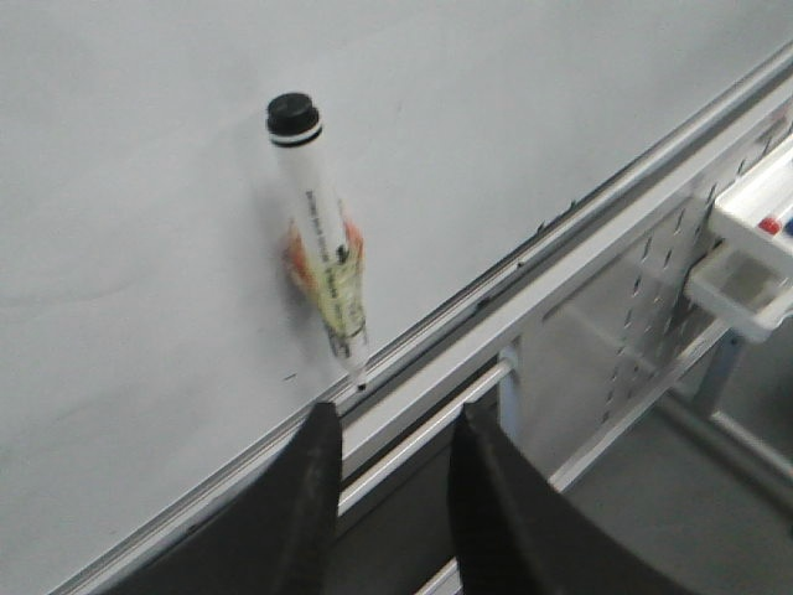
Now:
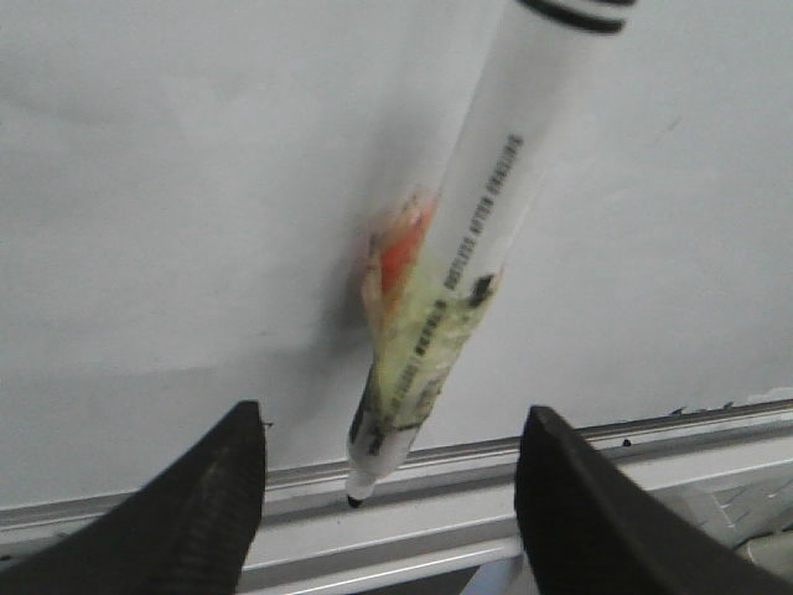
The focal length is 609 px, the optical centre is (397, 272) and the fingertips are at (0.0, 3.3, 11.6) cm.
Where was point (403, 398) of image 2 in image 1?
[343, 321]
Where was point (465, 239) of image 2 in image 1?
[318, 239]
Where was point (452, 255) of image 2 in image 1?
[317, 248]
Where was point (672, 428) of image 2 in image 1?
[545, 238]
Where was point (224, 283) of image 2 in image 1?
[229, 315]
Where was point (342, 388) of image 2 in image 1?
[319, 335]
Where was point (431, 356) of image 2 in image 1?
[341, 295]
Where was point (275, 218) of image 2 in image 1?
[234, 272]
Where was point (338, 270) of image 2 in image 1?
[278, 277]
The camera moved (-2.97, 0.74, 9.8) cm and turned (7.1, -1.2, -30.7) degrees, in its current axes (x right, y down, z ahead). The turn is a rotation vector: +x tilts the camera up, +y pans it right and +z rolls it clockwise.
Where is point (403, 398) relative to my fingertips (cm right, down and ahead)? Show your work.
Same point in image 1: (343, 321)
Lens distortion: small
Corrected for the turn = (343, 321) rotated by (-7.1, 1.2, 30.7) degrees = (317, 362)
Disparity in x = 317 - 403 = -86 px
Pixels from centre = 317 - 397 = -80 px
Depth = (focal length · move right - pixels from centre · move ahead) / disparity = (609 · (-2.97) - (-80) · 9.8) / (-86) = (-1808.73 - (-784)) / (-86) = -1024.73 / (-86) = 11.9 cm
Right of the camera = (x - centre x) · depth / focal length = (403 - 397) · 11.9 / 609 = 0.1 cm
Down from the camera = (y - centre y) · depth / focal length = (398 - 272) · 11.9 / 609 = 2.5 cm
Offset = (right, down, depth) - fingertips = (0.1, 2.5, 11.9) - (0.0, 3.3, 11.6) = (0.1, -0.8, 0.3) cm
Between the fingers? maybe
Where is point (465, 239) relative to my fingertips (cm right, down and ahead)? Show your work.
Same point in image 1: (318, 239)
Lens distortion: small
Corrected for the turn = (318, 239) rotated by (-7.1, 1.2, 30.7) degrees = (339, 279)
Disparity in x = 339 - 465 = -126 px
Pixels from centre = 339 - 397 = -58 px
Depth = (focal length · move right - pixels from centre · move ahead) / disparity = (609 · (-2.97) - (-58) · 9.8) / (-126) = (-1808.73 - (-568.4)) / (-126) = -1240.33 / (-126) = 9.8 cm
Right of the camera = (x - centre x) · depth / focal length = (465 - 397) · 9.8 / 609 = 1.1 cm
Down from the camera = (y - centre y) · depth / focal length = (239 - 272) · 9.8 / 609 = -0.5 cm
Offset = (right, down, depth) - fingertips = (1.1, -0.5, 9.8) - (0.0, 3.3, 11.6) = (1.1, -3.8, -1.8) cm
Between the fingers? no
